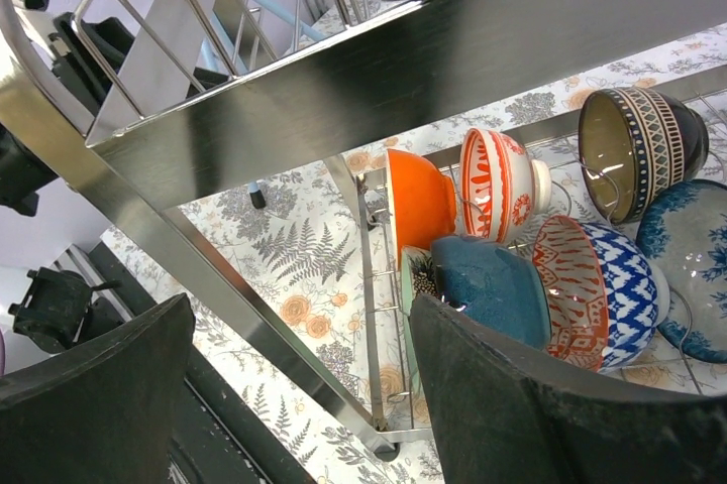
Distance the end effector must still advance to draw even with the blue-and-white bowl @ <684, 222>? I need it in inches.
5.1 inches
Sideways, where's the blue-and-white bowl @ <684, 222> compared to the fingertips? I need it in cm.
27.3 centimeters right
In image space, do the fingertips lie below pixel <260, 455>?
no
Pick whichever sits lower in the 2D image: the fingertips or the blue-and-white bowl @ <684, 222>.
the fingertips
